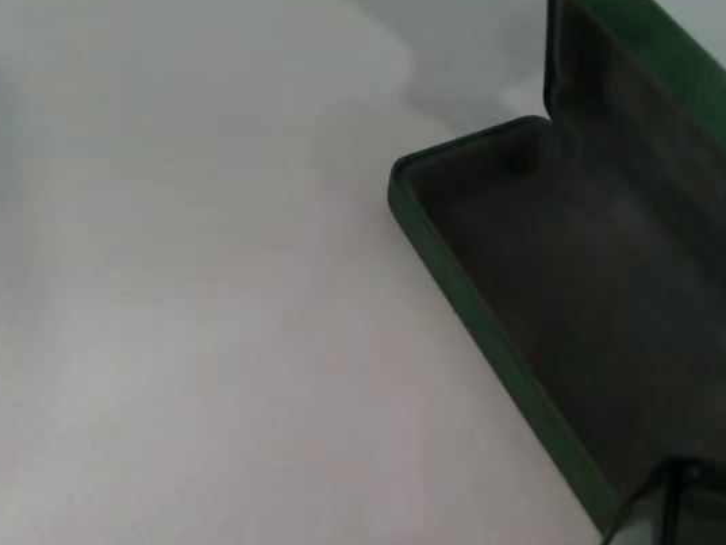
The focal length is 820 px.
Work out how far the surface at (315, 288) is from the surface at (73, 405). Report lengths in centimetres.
~7.5 centimetres
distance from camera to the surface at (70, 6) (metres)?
~0.295 metres
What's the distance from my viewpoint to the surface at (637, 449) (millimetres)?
~225 millimetres
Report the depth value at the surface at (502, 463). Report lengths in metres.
~0.229 metres
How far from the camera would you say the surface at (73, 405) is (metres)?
~0.224 metres
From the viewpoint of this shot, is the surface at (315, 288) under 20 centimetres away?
no
